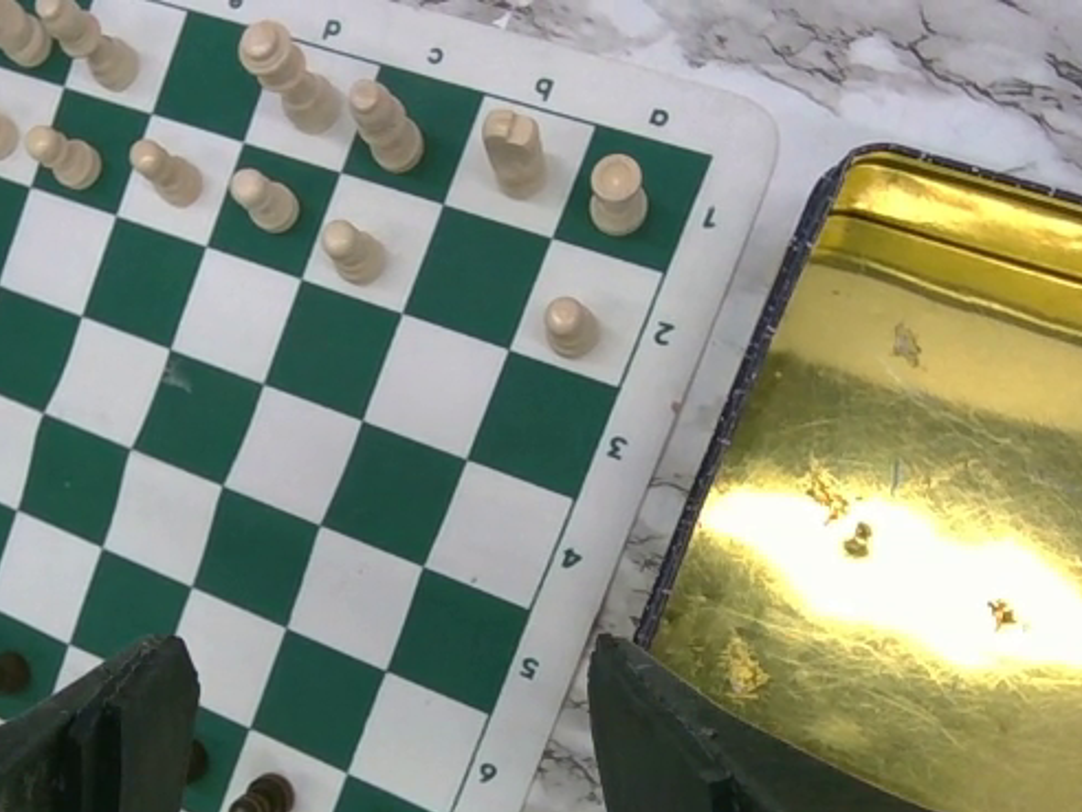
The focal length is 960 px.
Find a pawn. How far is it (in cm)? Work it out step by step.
Position in the image: (159, 166)
Edges: (137, 141), (195, 198)
Apparent size = √((195 − 137)² + (198 − 141)²) = 81 px
True size ≈ 2.7 cm
Depth = focal length × true size / apparent size = 960 × 2.7 / 81 = 32.0 cm
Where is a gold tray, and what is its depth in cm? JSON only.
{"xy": [1001, 593], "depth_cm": 26.8}
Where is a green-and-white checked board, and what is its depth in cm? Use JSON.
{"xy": [122, 434], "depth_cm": 33.3}
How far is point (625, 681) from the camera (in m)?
0.121
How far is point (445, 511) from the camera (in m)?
0.307
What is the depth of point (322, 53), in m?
0.316
